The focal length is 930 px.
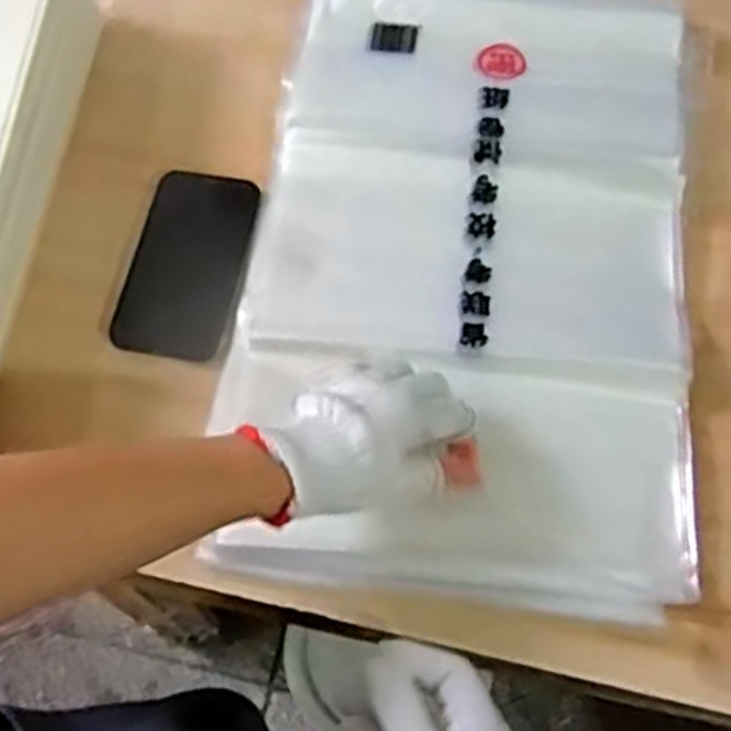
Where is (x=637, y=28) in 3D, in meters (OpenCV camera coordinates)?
(0.207, -0.258, 0.725)

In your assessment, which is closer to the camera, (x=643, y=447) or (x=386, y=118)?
(x=643, y=447)

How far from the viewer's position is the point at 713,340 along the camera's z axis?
643mm

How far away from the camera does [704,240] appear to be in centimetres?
67.5

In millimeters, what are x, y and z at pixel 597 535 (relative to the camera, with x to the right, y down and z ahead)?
(141, 103, 567)

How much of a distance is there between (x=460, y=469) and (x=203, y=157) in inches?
12.75

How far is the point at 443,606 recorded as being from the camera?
56.4 cm

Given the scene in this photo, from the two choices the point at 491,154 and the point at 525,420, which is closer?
the point at 525,420

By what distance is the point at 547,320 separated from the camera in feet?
2.076

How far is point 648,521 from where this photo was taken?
571 mm

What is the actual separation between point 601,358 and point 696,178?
0.177m

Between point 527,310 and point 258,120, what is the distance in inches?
10.26

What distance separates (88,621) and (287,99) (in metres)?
0.941

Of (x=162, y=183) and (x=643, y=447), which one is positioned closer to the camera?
(x=643, y=447)

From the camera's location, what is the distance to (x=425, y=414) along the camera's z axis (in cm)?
54.9

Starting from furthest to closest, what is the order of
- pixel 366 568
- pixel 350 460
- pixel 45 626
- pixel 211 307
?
pixel 45 626
pixel 211 307
pixel 366 568
pixel 350 460

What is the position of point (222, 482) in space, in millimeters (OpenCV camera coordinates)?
(-73, 60, 471)

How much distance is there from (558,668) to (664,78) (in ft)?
1.420

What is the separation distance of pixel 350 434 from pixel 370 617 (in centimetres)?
12.6

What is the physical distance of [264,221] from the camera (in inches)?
26.94

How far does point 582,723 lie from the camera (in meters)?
1.272

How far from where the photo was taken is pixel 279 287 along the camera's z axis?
655 millimetres

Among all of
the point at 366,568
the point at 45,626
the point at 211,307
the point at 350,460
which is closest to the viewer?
the point at 350,460
